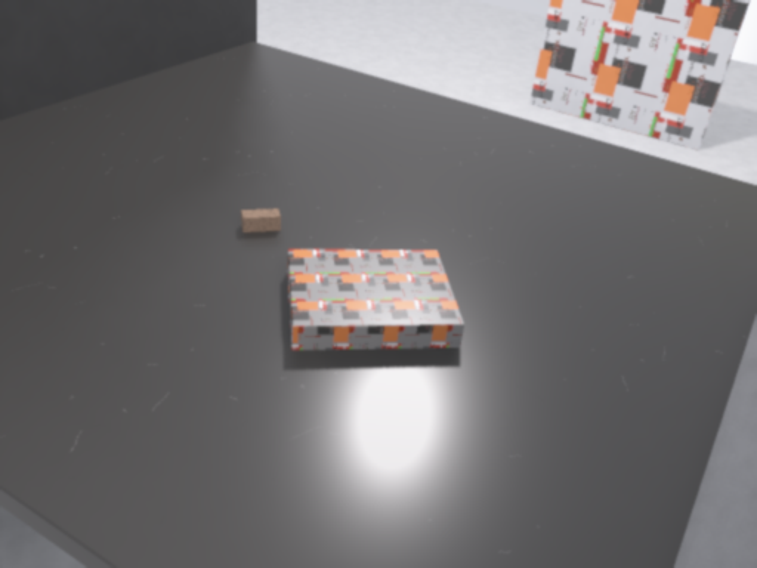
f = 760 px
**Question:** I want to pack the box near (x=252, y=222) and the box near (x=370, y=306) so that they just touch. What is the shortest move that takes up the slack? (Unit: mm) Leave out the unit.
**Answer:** 102

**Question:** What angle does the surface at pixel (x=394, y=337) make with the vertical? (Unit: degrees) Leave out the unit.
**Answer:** 0

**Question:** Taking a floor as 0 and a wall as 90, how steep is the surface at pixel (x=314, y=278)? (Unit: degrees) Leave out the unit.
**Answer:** 0

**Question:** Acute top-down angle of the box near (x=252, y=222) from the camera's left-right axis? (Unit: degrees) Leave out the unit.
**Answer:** 14

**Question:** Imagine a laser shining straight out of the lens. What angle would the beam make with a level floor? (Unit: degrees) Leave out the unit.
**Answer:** 34

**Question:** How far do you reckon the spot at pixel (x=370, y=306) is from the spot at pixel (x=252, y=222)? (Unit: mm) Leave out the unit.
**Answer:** 258

